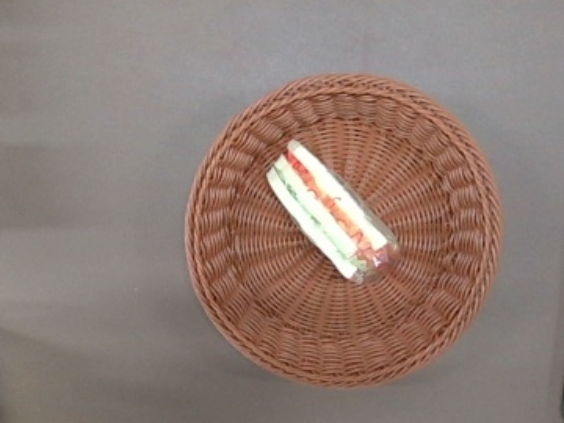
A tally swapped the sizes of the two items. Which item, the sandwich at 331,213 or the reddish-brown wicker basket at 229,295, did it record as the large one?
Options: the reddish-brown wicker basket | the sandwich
the sandwich
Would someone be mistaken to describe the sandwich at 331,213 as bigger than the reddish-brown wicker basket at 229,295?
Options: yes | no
yes
